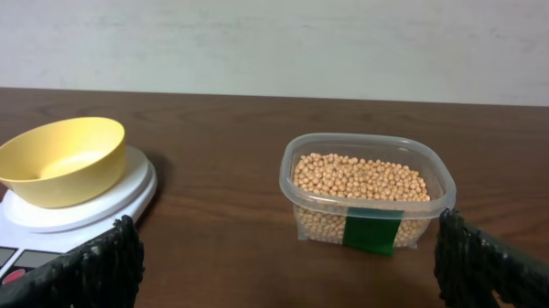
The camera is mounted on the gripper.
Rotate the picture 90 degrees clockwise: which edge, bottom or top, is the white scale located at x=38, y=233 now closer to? top
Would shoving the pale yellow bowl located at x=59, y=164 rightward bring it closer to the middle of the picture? yes
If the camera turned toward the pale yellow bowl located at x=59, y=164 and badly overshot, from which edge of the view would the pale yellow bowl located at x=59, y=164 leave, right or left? right
